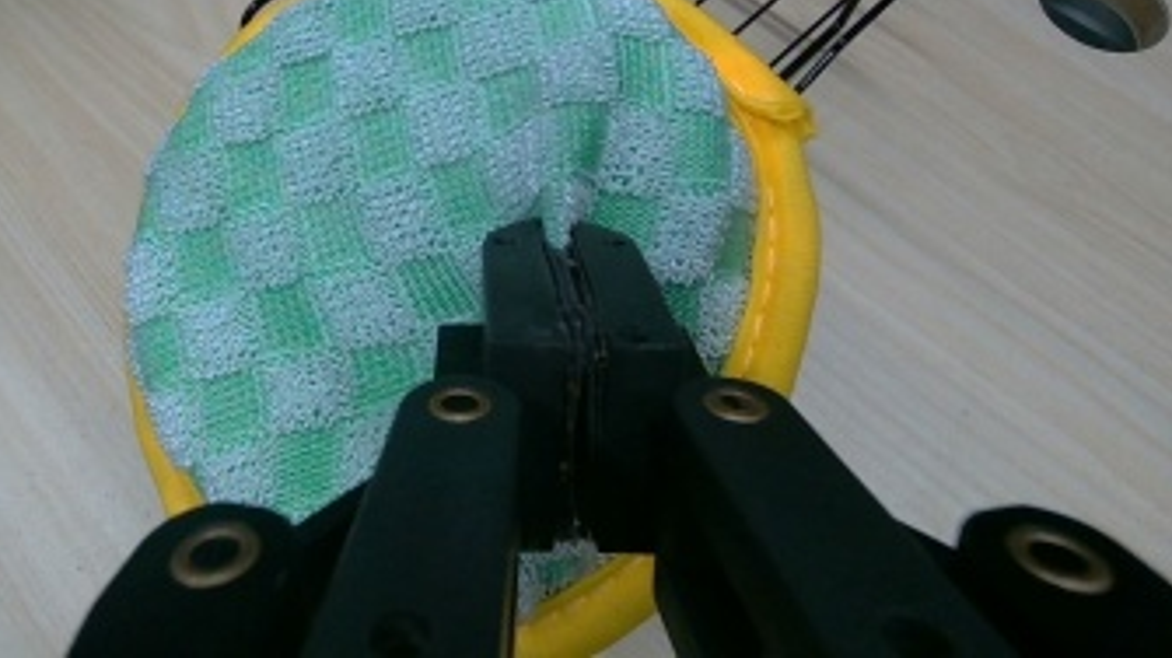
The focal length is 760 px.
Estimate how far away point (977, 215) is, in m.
0.270
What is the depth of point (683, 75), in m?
0.125
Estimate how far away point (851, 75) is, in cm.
29.9
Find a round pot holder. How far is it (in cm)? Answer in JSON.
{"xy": [484, 89], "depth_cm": 13.0}
